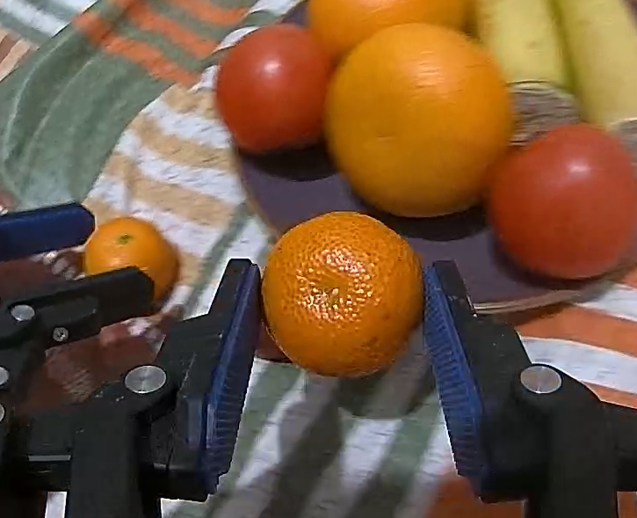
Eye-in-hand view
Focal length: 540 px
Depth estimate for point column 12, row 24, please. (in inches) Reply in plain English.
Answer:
The camera is 12.4 inches from point column 12, row 24.
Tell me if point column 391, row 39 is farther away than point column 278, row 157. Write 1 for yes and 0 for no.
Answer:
0
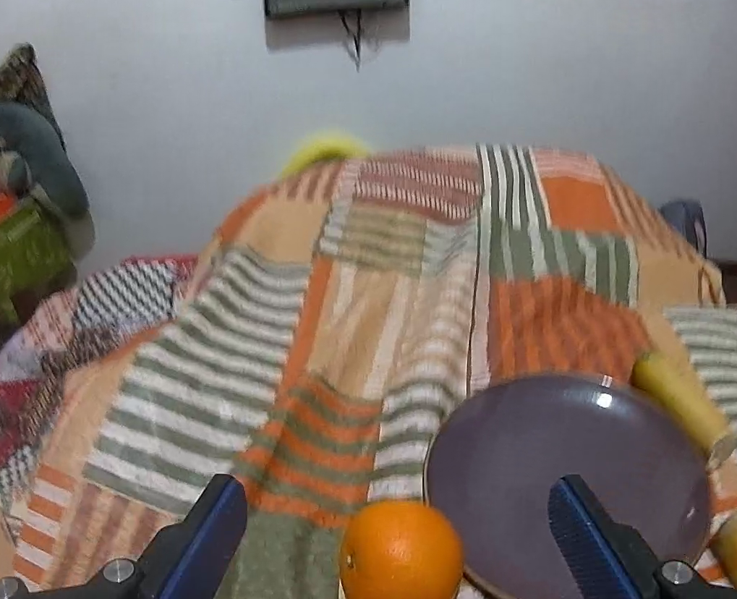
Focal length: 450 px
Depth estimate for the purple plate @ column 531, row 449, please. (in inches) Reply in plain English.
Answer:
The camera is 10.6 inches from the purple plate @ column 531, row 449.
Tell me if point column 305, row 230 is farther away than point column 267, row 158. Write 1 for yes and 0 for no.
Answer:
0
